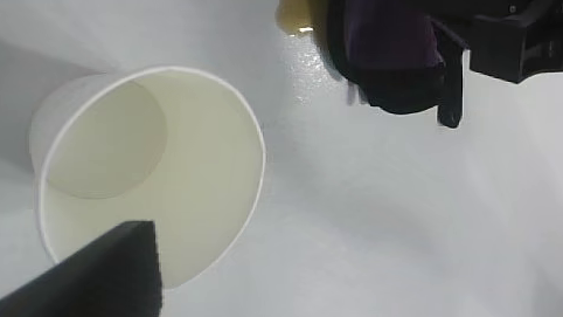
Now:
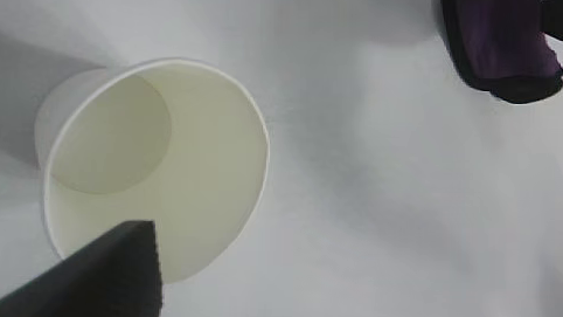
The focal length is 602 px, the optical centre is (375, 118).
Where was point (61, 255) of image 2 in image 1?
[56, 260]
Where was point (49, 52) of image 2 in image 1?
[46, 57]
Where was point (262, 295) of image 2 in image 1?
[257, 300]
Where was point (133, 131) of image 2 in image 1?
[129, 137]
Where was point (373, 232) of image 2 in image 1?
[368, 237]
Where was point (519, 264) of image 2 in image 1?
[513, 270]
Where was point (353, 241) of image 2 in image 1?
[348, 246]
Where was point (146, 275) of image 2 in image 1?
on the gripper
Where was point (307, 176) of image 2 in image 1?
[303, 181]
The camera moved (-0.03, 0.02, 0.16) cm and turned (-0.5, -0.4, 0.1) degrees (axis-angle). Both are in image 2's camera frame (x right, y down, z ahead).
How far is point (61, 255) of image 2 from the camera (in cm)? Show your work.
Same point in image 1: (56, 260)
Lens distortion: small
Without the rotation = (56, 260) rotated by (0.5, 0.4, -0.1) degrees = (62, 255)
Shift in x = 62 - 61 = 1 px, too small to triangulate
Estimated depth: about 16.5 cm
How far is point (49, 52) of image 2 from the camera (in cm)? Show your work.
Same point in image 1: (46, 57)
Lens distortion: small
Without the rotation = (46, 57) rotated by (0.5, 0.4, -0.1) degrees = (51, 52)
Shift in x = 51 - 49 = 2 px, too small to triangulate
Estimated depth: about 22.1 cm
